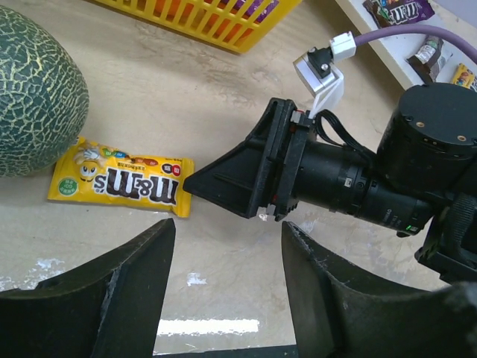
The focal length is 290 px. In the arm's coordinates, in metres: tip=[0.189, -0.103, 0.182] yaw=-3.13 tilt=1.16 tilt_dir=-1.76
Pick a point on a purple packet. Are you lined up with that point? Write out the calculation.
Purple packet: at (264, 14)
Going straight down, the gripper lands at: (166, 246)
Offset right in the picture ≈ 0.071 m
Offset up in the picture ≈ 0.241 m
Picture right, in the arm's axes = (cos(yaw), sin(yaw)) = (cos(-3.13), sin(-3.13)) = (-1.000, -0.012)
Picture up, in the arm's axes = (-sin(yaw), cos(yaw)) = (0.012, -1.000)
Move = offset right × picture right + offset up × picture up = 0.071 × (-1.000, -0.012) + 0.241 × (0.012, -1.000) = (-0.068, -0.242) m
New position = tip + move = (0.189, -0.103) + (-0.068, -0.242) = (0.121, -0.345) m
Distance to move = √((-0.068)² + (-0.242)²) = 0.251 m
Lined up (within 0.02 m)? 0.251 ≥ 0.02, so no
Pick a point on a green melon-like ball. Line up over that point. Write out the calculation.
Green melon-like ball: at (43, 91)
Going straight down, the gripper lands at: (166, 246)
Offset right in the picture ≈ -0.103 m
Offset up in the picture ≈ 0.089 m
Picture right, in the arm's axes = (cos(yaw), sin(yaw)) = (cos(-3.13), sin(-3.13)) = (-1.000, -0.012)
Picture up, in the arm's axes = (-sin(yaw), cos(yaw)) = (0.012, -1.000)
Move = offset right × picture right + offset up × picture up = -0.103 × (-1.000, -0.012) + 0.089 × (0.012, -1.000) = (0.104, -0.088) m
New position = tip + move = (0.189, -0.103) + (0.104, -0.088) = (0.293, -0.191) m
Distance to move = √(0.104² + (-0.088)²) = 0.136 m
Lined up before the move (within 0.02 m)? 0.136 ≥ 0.02, so no
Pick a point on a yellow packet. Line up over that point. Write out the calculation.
Yellow packet: at (95, 173)
Going straight down, the gripper lands at: (166, 246)
Offset right in the picture ≈ -0.073 m
Offset up in the picture ≈ 0.064 m
Picture right, in the arm's axes = (cos(yaw), sin(yaw)) = (cos(-3.13), sin(-3.13)) = (-1.000, -0.012)
Picture up, in the arm's axes = (-sin(yaw), cos(yaw)) = (0.012, -1.000)
Move = offset right × picture right + offset up × picture up = -0.073 × (-1.000, -0.012) + 0.064 × (0.012, -1.000) = (0.074, -0.063) m
New position = tip + move = (0.189, -0.103) + (0.074, -0.063) = (0.263, -0.166) m
Distance to move = √(0.074² + (-0.063)²) = 0.097 m
Lined up before the move (within 0.02 m)? 0.097 ≥ 0.02, so no
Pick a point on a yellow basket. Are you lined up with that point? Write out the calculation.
Yellow basket: at (229, 24)
Going straight down, the gripper lands at: (166, 246)
Offset right in the picture ≈ 0.043 m
Offset up in the picture ≈ 0.246 m
Picture right, in the arm's axes = (cos(yaw), sin(yaw)) = (cos(-3.13), sin(-3.13)) = (-1.000, -0.012)
Picture up, in the arm's axes = (-sin(yaw), cos(yaw)) = (0.012, -1.000)
Move = offset right × picture right + offset up × picture up = 0.043 × (-1.000, -0.012) + 0.246 × (0.012, -1.000) = (-0.040, -0.247) m
New position = tip + move = (0.189, -0.103) + (-0.040, -0.247) = (0.149, -0.350) m
Distance to move = √((-0.040)² + (-0.247)²) = 0.250 m
Lined up (within 0.02 m)? 0.250 ≥ 0.02, so no
